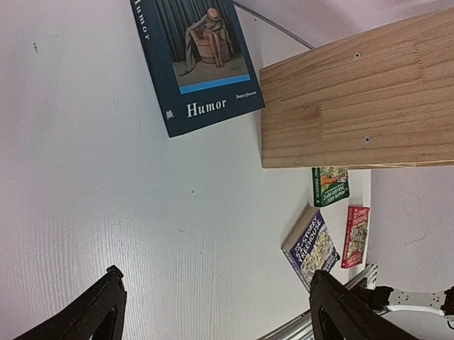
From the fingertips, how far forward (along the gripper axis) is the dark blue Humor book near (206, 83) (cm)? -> 31.4 cm
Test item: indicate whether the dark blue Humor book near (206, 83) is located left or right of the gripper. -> left
